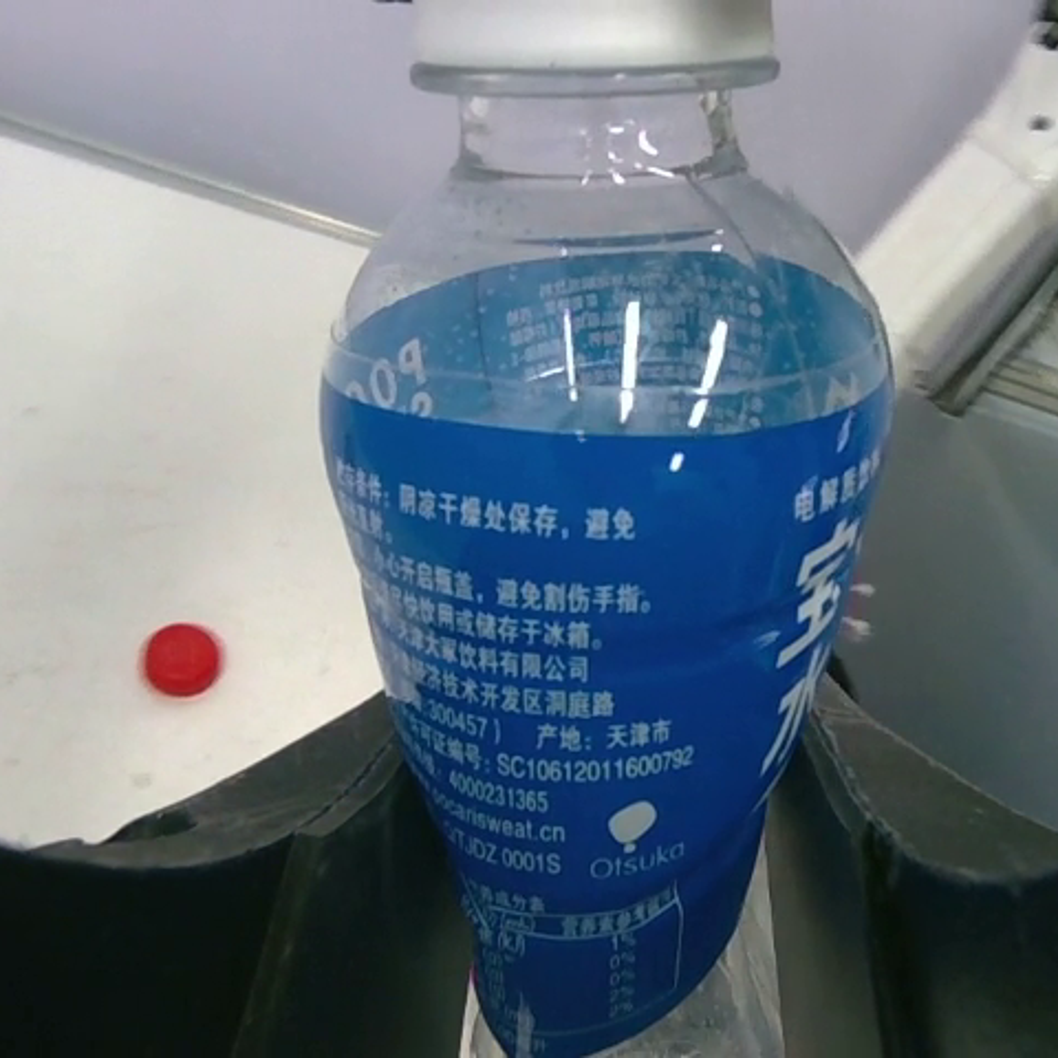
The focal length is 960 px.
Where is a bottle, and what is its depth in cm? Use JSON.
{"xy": [611, 386], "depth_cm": 7.1}
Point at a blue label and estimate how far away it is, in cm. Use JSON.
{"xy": [607, 571], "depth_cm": 7.3}
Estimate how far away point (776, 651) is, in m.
0.084
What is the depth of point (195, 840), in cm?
6.8
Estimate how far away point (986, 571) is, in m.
0.695
